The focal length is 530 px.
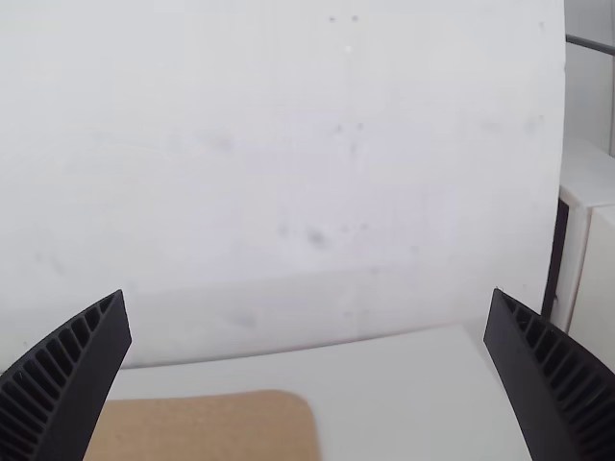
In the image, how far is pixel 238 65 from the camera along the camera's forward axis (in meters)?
0.658

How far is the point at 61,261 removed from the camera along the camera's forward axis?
0.742m

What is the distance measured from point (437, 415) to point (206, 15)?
1.796 ft

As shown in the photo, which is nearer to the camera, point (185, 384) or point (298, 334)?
point (185, 384)

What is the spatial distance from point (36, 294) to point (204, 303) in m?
0.293

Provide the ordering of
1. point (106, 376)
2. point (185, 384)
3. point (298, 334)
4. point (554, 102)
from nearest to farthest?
point (106, 376)
point (185, 384)
point (554, 102)
point (298, 334)

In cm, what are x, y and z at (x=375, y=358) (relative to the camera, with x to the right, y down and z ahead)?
(6.1, 11.6, 51.8)

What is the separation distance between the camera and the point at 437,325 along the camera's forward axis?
885 mm

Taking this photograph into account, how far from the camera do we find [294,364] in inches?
20.47

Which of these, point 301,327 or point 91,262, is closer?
point 91,262

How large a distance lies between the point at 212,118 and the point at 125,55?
0.509ft

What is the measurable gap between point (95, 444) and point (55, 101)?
0.468 meters

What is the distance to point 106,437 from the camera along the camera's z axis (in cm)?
42.6

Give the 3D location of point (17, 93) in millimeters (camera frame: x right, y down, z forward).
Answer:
(-423, -213, 612)

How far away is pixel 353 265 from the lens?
813 mm

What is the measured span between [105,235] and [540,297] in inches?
29.87

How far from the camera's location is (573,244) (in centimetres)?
83.8

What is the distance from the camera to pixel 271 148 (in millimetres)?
715

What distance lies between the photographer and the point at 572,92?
1172 millimetres

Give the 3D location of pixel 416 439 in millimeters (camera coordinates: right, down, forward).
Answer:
(87, 167, 415)

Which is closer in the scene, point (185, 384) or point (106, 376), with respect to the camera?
point (106, 376)

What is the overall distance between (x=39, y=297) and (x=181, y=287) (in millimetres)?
252

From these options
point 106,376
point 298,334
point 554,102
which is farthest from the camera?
point 298,334
